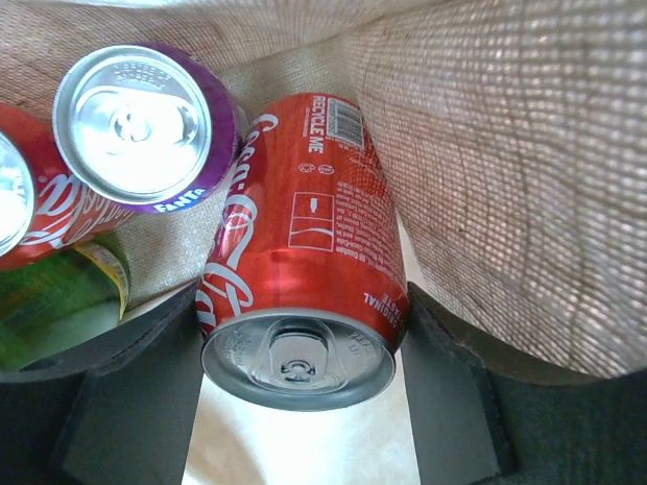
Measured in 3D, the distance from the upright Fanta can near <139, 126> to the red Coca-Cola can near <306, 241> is 7.7 cm.
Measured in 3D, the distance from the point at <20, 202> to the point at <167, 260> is 12.1 cm.
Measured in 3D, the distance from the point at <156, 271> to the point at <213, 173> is 13.3 cm.
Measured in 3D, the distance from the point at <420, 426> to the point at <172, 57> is 13.8 cm.
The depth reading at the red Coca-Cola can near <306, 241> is 11.5 cm.
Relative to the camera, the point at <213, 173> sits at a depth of 15.2 cm.
